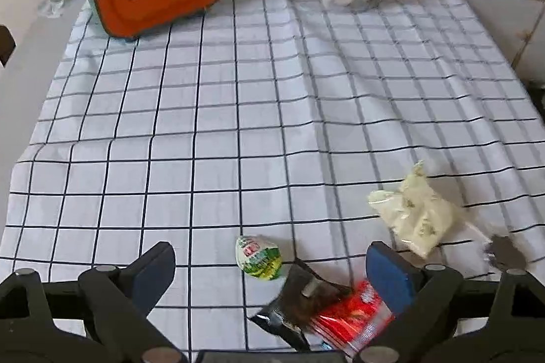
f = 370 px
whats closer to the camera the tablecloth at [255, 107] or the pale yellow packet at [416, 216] Looks like the pale yellow packet.
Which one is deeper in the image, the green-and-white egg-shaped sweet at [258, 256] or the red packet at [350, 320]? The green-and-white egg-shaped sweet sits farther back.
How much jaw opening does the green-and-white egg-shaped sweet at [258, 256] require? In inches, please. Somewhere near 1.6 inches.
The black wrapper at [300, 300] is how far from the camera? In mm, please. Close to 270 millimetres.
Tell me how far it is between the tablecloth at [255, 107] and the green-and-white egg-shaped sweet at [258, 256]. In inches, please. Best guess: 7.2 inches.
